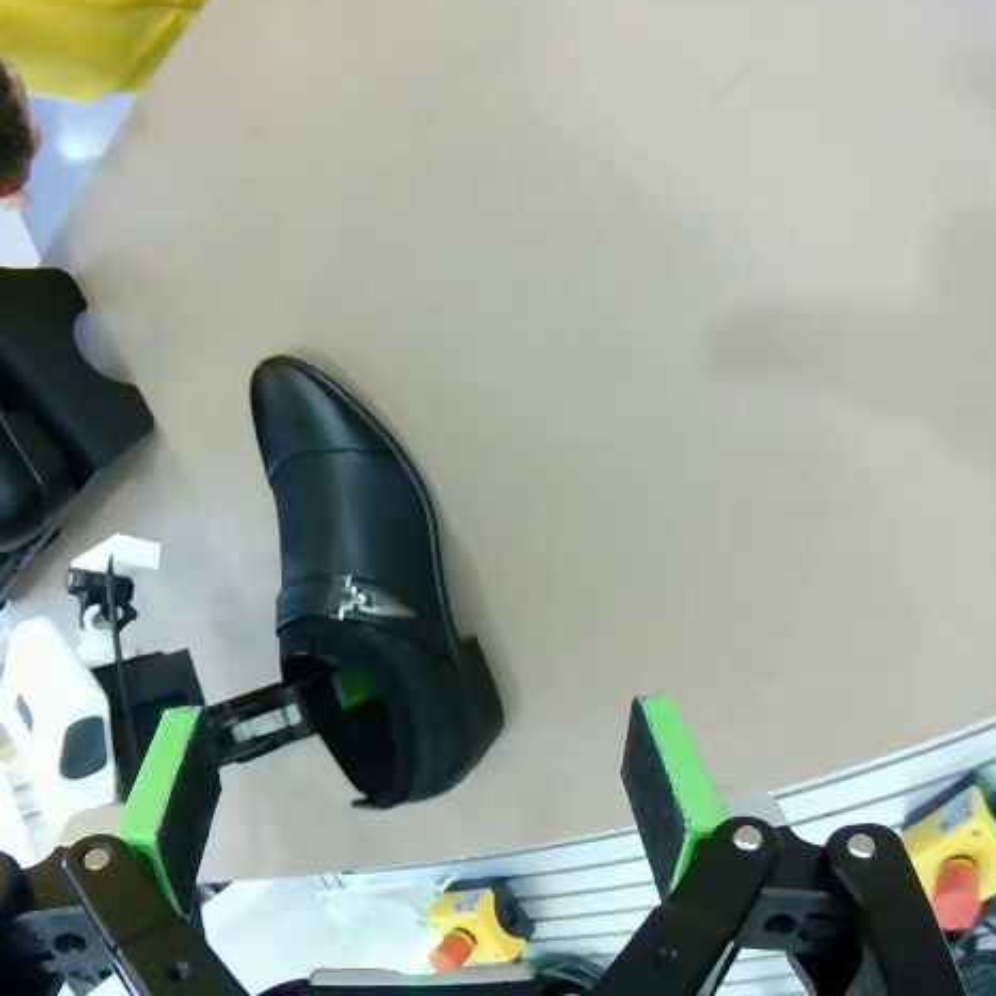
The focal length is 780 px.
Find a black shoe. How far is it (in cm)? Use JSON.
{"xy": [406, 713], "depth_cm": 41.2}
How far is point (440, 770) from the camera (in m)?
0.425
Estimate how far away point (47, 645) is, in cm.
30.7
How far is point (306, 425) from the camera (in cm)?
43.9
